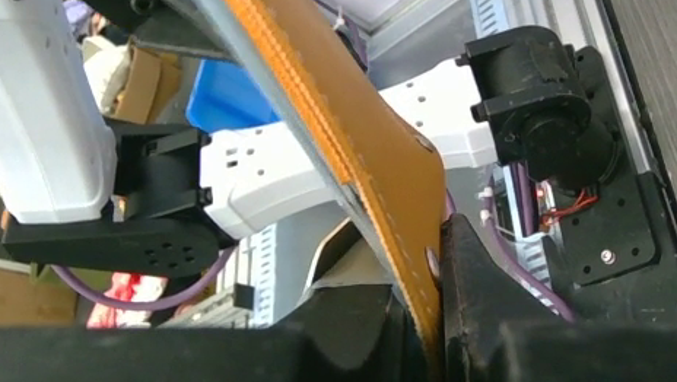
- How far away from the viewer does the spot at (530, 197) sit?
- 51.9 cm.
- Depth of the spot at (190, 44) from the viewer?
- 17.2 cm.
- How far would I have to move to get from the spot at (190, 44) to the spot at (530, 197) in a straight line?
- 40.4 cm.
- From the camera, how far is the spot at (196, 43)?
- 17.1 cm.
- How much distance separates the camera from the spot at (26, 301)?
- 335.0 cm.
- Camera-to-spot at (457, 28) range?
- 66.1 cm.
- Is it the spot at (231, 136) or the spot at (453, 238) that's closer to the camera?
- The spot at (453, 238).
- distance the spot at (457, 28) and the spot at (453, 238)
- 58.3 cm.
